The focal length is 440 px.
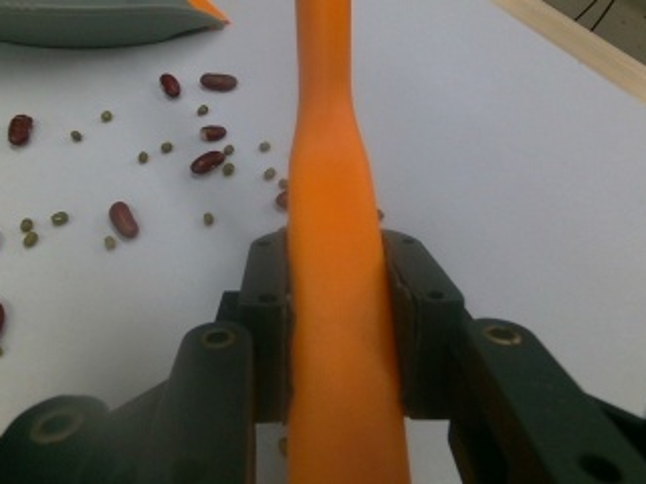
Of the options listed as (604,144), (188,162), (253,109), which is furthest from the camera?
(604,144)

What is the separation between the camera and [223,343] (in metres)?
0.07

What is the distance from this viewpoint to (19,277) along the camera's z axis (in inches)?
5.58

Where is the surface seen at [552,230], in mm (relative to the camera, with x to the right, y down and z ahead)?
(107, -5, 213)

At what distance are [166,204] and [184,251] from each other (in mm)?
23

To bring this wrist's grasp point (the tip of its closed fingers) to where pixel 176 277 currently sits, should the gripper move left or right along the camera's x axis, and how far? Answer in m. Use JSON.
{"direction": "left", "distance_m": 0.054}

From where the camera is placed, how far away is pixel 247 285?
82 millimetres

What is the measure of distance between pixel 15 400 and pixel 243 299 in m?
0.10

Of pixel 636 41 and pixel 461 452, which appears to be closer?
pixel 461 452

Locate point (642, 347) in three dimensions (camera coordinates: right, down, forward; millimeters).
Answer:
(132, 44, 190)

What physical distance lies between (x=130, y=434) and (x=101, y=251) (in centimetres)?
11.1

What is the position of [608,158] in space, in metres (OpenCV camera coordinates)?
(0.158, -0.047, 0.254)

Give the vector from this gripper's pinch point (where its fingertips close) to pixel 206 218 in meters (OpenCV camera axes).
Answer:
(-0.046, -0.017, 0.056)

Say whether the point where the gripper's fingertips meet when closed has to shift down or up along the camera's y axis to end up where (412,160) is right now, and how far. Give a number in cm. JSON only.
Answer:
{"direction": "up", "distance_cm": 4.8}

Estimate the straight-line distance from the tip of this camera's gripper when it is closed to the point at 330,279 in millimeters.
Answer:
26

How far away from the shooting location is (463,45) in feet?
0.93

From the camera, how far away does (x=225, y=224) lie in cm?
17.2

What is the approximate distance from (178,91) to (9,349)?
13.0 cm

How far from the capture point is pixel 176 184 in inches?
6.95

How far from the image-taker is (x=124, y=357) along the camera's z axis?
0.449ft

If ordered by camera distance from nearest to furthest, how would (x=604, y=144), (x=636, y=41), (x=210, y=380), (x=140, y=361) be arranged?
(x=210, y=380), (x=140, y=361), (x=604, y=144), (x=636, y=41)

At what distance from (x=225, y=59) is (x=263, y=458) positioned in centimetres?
19.1

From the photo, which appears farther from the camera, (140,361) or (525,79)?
(525,79)

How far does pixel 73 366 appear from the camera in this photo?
132mm

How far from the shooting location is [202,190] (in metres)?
0.18

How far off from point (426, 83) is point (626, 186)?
11.9 centimetres

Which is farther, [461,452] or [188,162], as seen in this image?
[188,162]
